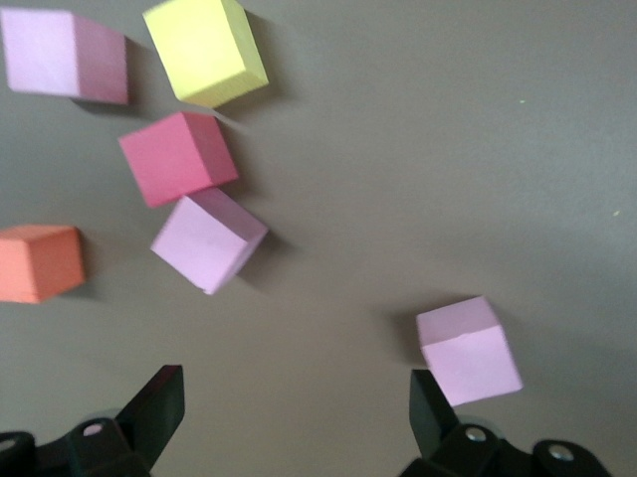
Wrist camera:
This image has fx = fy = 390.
<question>Which side of the yellow block at x=202, y=37 would you tap to send it toward the middle of the picture, right or left?</question>
<answer>left</answer>
<question>To put the yellow block at x=202, y=37 on the opposite side of the pink block at x=463, y=340 in the camera's view, should it be moved right or left?</question>
<answer>right</answer>
<question>Which way should the pink block at x=463, y=340 slide to get farther from the centre of the photo, left or right?</question>
<answer>right</answer>
<question>Which of the pale pink cube at x=211, y=236 or the yellow block at x=202, y=37 has the larger y coordinate if y increases downward in the image?</question>
<answer>the pale pink cube</answer>
